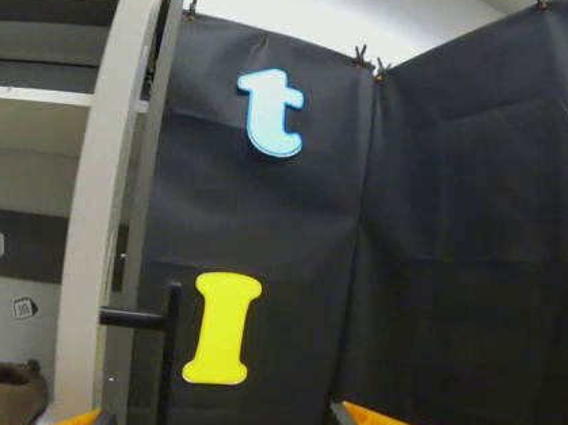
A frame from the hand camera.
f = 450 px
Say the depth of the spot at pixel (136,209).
About 39.1 cm
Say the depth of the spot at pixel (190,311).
About 100.5 cm
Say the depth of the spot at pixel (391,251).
About 111.7 cm
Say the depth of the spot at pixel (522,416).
About 63.1 cm
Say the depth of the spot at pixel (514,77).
About 83.5 cm
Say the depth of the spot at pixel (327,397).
About 110.5 cm
